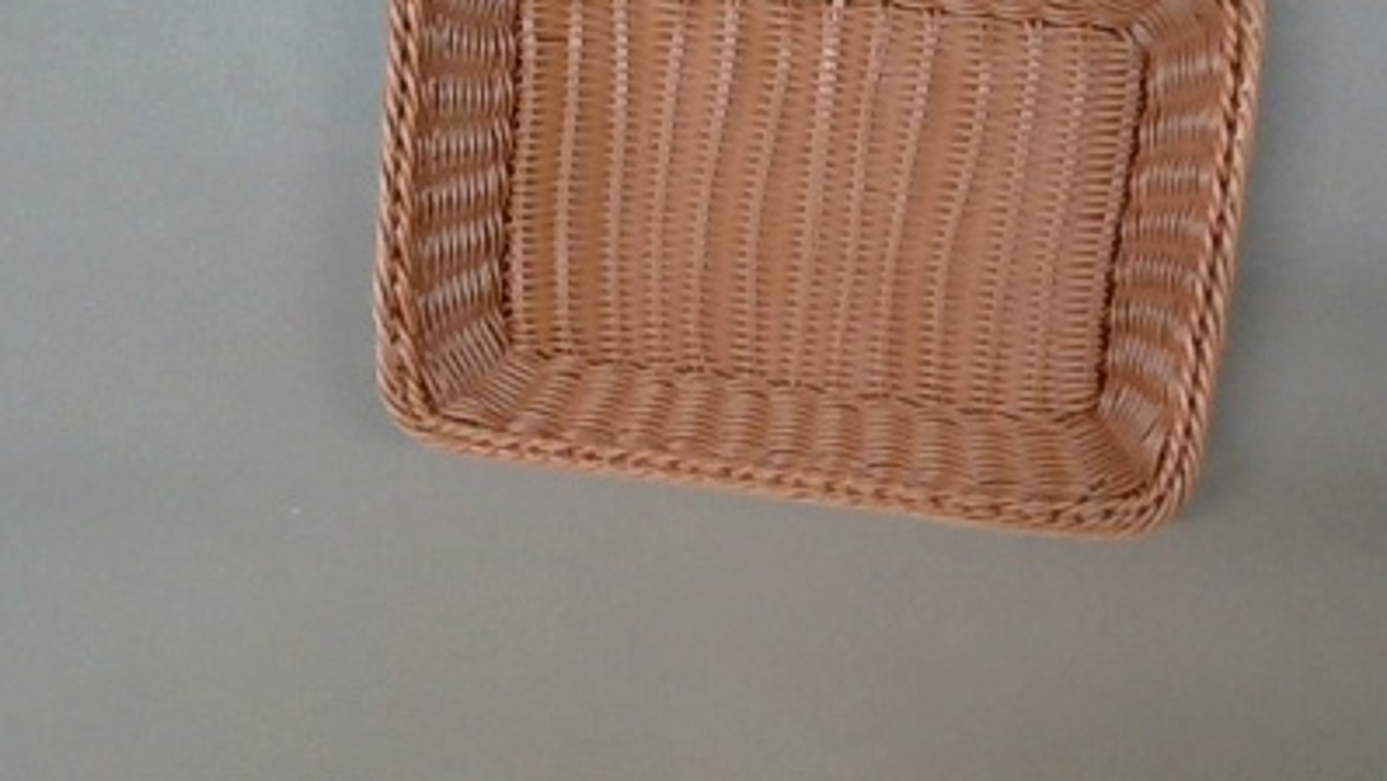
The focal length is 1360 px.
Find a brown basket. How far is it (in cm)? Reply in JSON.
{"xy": [803, 190], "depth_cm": 60.2}
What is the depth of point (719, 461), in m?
0.570
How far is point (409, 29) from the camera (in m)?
0.540
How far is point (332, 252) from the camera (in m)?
0.620
